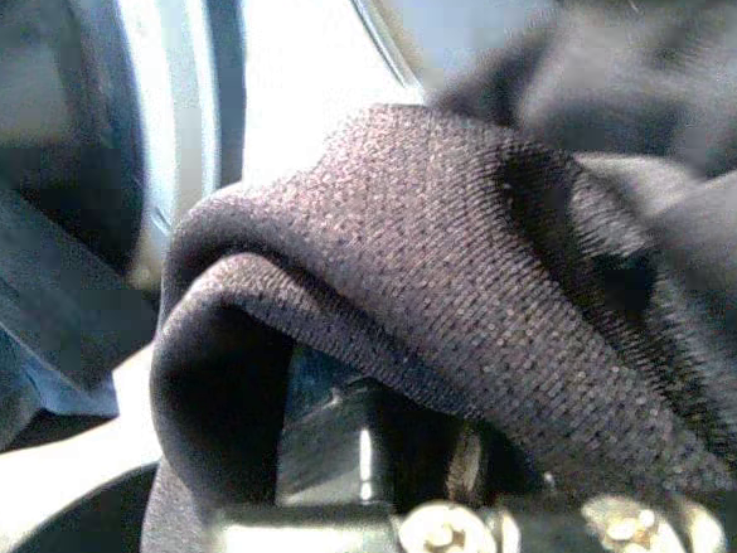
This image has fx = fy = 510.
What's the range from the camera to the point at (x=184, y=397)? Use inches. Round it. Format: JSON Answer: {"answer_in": 3}
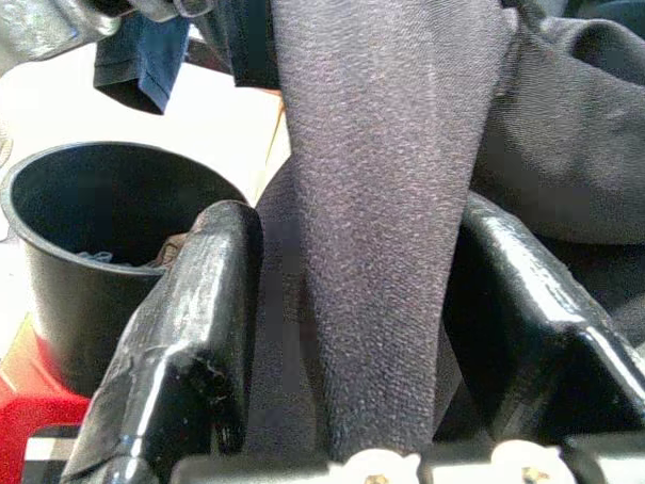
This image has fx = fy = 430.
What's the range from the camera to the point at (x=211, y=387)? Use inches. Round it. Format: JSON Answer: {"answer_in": 2}
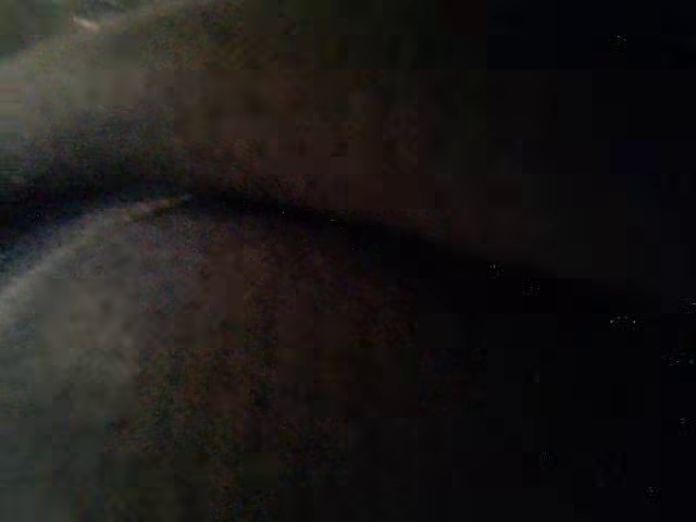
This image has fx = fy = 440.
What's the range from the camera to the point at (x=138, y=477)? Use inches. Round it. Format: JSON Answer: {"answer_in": 3}
